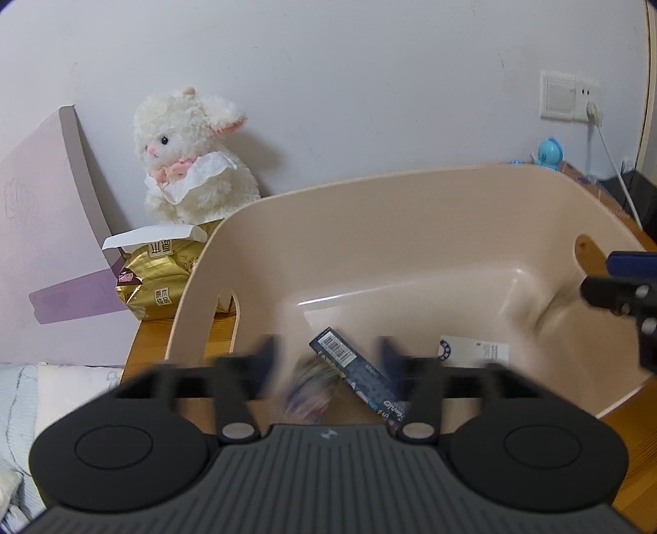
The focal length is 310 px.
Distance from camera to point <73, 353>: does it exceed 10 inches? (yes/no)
yes
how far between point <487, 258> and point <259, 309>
I get 22.6 centimeters.
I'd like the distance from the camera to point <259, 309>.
About 26.7 centimeters from the camera.
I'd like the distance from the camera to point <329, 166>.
Approximately 47.0 centimeters.
